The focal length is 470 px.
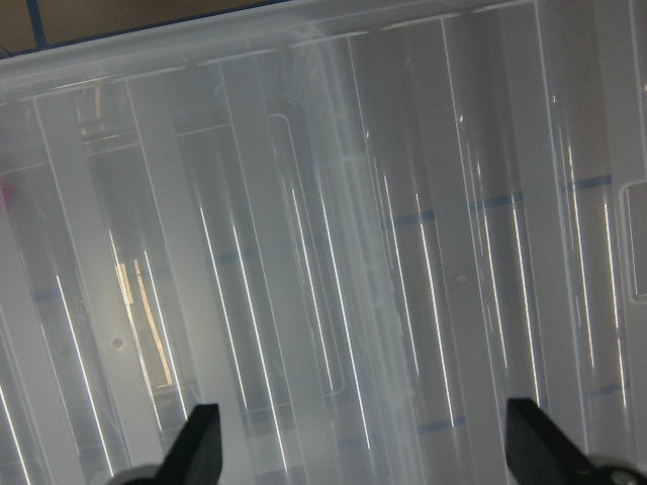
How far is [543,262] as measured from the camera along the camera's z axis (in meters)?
0.516

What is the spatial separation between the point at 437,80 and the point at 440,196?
119 mm

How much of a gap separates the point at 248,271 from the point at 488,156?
282 millimetres

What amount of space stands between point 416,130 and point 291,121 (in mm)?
129

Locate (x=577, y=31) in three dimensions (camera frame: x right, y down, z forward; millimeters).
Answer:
(260, -218, 483)

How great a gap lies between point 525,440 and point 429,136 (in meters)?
0.399

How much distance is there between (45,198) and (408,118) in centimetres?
37.9

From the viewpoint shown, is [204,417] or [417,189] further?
[417,189]

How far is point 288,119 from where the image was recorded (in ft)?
1.570

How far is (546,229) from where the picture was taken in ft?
1.677

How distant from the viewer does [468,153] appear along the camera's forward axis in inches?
19.49

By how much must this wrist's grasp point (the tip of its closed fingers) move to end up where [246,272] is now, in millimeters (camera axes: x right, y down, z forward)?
(-96, -26, 337)

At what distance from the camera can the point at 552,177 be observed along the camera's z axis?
1.651 ft

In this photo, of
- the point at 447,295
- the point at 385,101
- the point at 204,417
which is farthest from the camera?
the point at 447,295

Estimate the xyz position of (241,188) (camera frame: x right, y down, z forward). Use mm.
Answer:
(-87, -56, 485)

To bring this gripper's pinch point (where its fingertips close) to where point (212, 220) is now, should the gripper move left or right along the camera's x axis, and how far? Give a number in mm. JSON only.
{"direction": "left", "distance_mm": 129}

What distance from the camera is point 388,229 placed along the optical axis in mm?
503

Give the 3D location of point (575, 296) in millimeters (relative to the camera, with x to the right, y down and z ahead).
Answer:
(279, 60, 523)

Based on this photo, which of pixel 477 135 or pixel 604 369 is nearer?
pixel 477 135

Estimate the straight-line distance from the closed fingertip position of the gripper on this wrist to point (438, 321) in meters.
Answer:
0.378

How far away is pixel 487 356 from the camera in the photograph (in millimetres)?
528

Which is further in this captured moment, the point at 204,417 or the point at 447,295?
the point at 447,295

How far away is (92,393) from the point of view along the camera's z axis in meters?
0.504

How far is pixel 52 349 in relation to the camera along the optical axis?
495mm

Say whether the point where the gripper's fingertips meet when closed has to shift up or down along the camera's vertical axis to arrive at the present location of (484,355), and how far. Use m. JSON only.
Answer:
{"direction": "down", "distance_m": 0.069}

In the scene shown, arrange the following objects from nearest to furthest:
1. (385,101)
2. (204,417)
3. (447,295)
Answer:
(204,417)
(385,101)
(447,295)

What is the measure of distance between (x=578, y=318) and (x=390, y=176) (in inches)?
10.55
